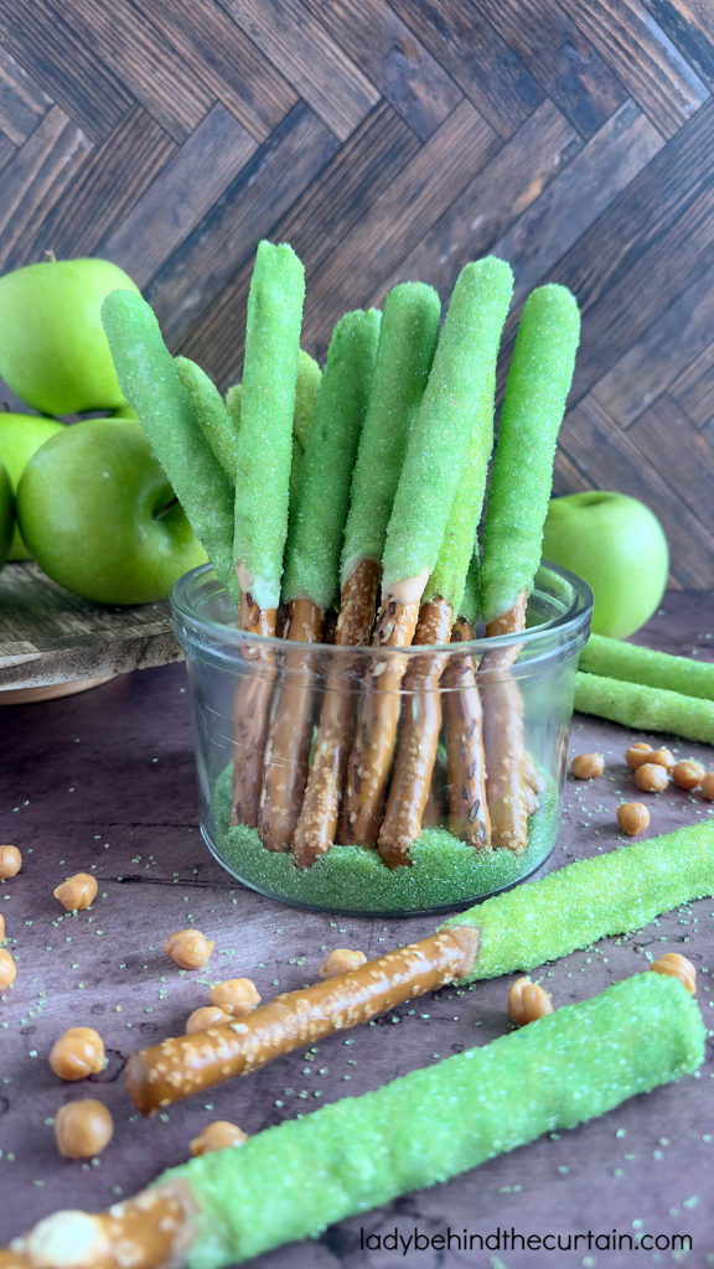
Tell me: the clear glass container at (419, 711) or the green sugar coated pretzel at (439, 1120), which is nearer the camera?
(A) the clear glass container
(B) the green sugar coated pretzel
B

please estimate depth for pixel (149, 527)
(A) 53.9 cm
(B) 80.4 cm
A

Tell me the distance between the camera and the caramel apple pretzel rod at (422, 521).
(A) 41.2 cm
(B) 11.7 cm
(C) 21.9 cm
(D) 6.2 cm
A

